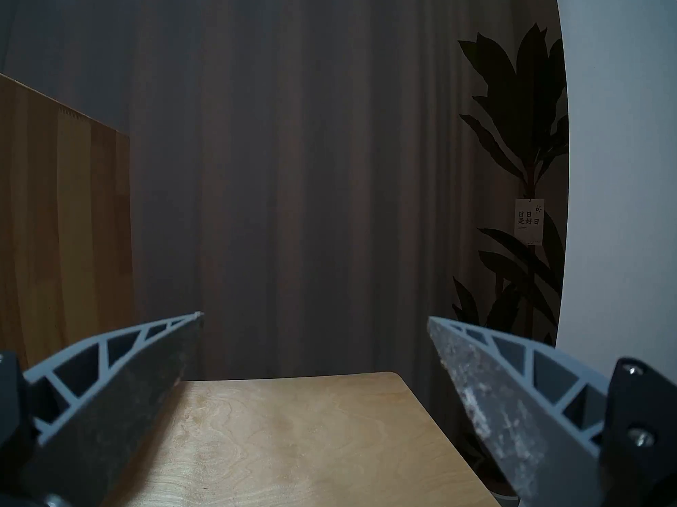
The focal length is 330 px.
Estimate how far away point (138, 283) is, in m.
0.980
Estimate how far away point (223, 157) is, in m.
1.010
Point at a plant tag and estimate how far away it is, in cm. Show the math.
Location: (527, 208)
Edge pixels: (528, 245), (529, 199)
Size in pixels = sqrt((529 - 528)**2 + (245 - 199)**2) = 46 px
Real size ~ 12.5 cm
Distance = focal length * real size / size in pixels = 330 * 12.5 / 46 = 89.7 cm
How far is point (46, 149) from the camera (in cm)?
29.0
